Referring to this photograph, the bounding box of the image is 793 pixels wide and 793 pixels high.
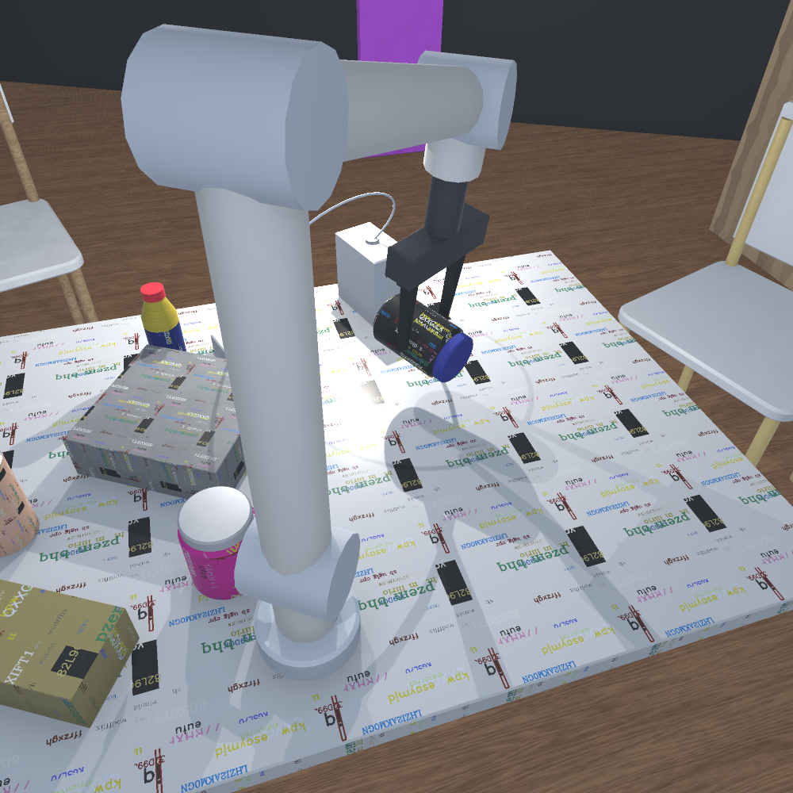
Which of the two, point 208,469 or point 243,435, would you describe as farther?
point 208,469

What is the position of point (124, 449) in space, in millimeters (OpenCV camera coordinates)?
(-318, 62, 787)

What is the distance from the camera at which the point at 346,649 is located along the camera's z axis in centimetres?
64.4

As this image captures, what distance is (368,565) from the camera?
74.7cm

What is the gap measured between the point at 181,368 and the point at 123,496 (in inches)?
7.27

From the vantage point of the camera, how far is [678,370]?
2106mm

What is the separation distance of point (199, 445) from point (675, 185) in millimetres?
2948

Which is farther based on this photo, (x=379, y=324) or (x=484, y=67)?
(x=379, y=324)

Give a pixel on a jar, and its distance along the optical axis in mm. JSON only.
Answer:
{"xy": [214, 538], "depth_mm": 650}

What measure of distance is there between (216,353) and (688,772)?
1.132m

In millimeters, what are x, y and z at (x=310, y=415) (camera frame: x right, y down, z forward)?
(-59, 13, 462)

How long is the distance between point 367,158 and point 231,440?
108.76 inches

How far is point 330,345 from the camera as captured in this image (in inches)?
40.95

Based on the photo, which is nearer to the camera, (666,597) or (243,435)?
(243,435)

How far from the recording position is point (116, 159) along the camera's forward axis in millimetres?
3228

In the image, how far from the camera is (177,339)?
94.6 cm

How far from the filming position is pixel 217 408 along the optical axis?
0.840m

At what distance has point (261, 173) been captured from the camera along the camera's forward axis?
32.2cm
